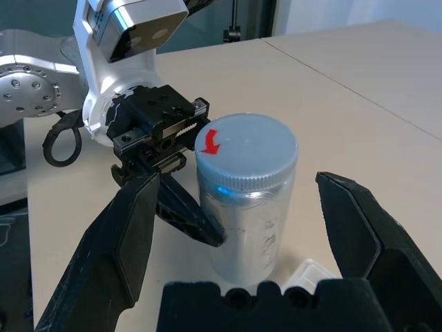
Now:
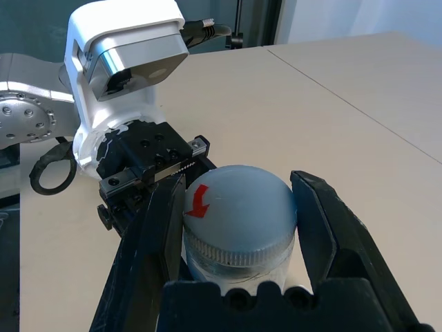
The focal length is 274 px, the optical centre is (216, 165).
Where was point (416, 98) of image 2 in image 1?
[416, 80]
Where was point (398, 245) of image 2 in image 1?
[405, 219]
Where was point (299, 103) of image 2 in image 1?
[299, 90]
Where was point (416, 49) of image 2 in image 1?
[414, 34]
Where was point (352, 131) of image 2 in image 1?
[354, 114]
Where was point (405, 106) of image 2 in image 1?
[406, 89]
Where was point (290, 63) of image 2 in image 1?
[288, 53]
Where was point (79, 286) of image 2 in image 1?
hidden
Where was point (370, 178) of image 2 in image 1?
[374, 157]
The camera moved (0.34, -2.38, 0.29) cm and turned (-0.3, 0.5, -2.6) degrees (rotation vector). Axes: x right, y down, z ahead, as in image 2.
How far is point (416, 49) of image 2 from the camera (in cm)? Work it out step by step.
In image 1: (414, 34)
Lens distortion: small
With the camera's turn undone = (414, 34) rotated by (0.3, -0.5, 2.6) degrees = (417, 42)
Disparity in y = 42 - 49 = -7 px, too small to triangulate
Depth ≈ 93.3 cm
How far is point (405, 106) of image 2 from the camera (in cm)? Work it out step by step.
In image 1: (406, 89)
Lens distortion: small
With the camera's turn undone = (406, 89) rotated by (0.3, -0.5, 2.6) degrees = (406, 97)
Disparity in y = 97 - 106 = -9 px, too small to triangulate
Depth ≈ 61.1 cm
